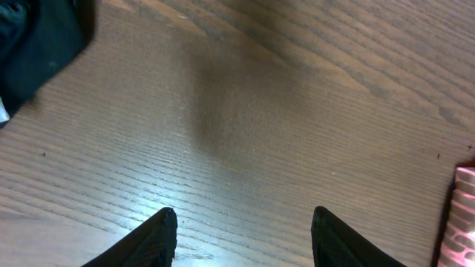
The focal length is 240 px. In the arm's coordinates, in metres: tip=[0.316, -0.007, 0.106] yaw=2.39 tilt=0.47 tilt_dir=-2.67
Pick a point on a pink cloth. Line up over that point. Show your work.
Pink cloth: at (457, 248)
Spot straight below the gripper: (215, 170)
Offset right in the image ≈ 0.239 m
Offset up in the image ≈ -0.080 m
Image right, in the arm's axes = (cos(yaw), sin(yaw)) = (cos(2.39), sin(2.39)) = (-0.731, 0.683)
Image up, in the arm's axes = (-sin(yaw), cos(yaw)) = (-0.683, -0.731)
Move = offset right * image right + offset up * image up = 0.239 * (-0.731, 0.683) + (-0.080) * (-0.683, -0.731) = (-0.120, 0.222) m
Target = tip + move = (0.316, -0.007) + (-0.120, 0.222) = (0.196, 0.215) m
Length of the move = sqrt((-0.120)^2 + 0.222^2) = 0.252 m
Already lined up (within 0.02 m)? 0.252 >= 0.02, so no
